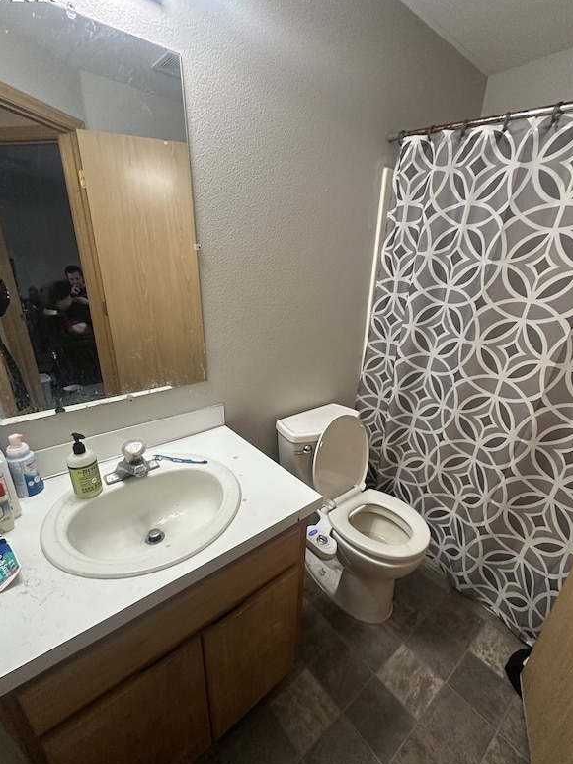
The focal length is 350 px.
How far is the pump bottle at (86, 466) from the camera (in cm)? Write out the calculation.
Edges: (75, 433), (90, 498)
Actual size ≈ 16.9 cm
Apparent size = √((90 - 75)² + (498 - 433)²) = 67 px
Distance = focal length × actual size / apparent size = 350 × 16.9 / 67 = 88.3 cm
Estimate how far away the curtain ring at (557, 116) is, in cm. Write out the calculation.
Edges: (561, 101), (552, 127)
Actual size ≈ 8.1 cm
Apparent size = √((561 - 552)² + (127 - 101)²) = 28 px
Distance = focal length × actual size / apparent size = 350 × 8.1 / 28 = 101.2 cm
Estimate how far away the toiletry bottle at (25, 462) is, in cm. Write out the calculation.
Edges: (12, 434), (32, 496)
Actual size ≈ 16.4 cm
Apparent size = √((32 - 12)² + (496 - 434)²) = 65 px
Distance = focal length × actual size / apparent size = 350 × 16.4 / 65 = 88.3 cm
